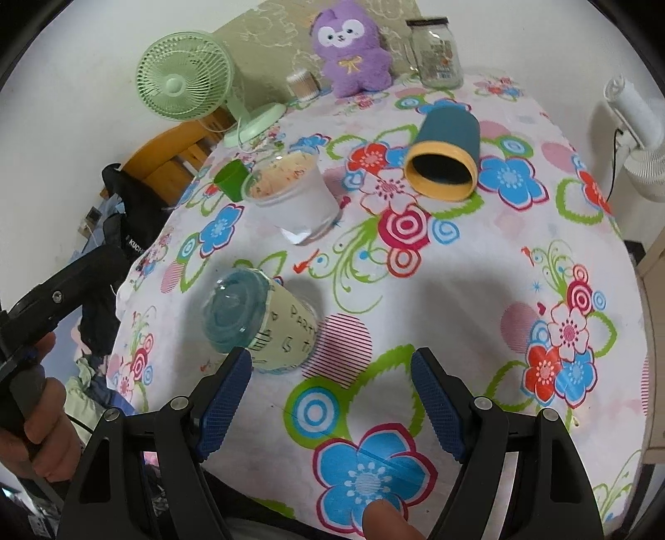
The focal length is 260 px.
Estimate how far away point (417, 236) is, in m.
0.208
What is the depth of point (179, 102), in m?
0.339
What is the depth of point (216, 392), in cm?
7.9
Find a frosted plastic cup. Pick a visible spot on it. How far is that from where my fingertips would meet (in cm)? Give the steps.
Where the fingertips would meet: at (332, 354), depth: about 12.9 cm
Frosted plastic cup: at (301, 184), depth: about 19.2 cm
Ahead = object depth - fingertip depth = 19.2 - 12.9 = 6.3 cm
Right of the fingertips: about -2.4 cm
Down from the fingertips: about -11.6 cm
Distance = sqrt(ahead^2 + right^2 + down^2) = sqrt(6.3^2 + (-2.4)^2 + (-11.6)^2) = 13.4 cm
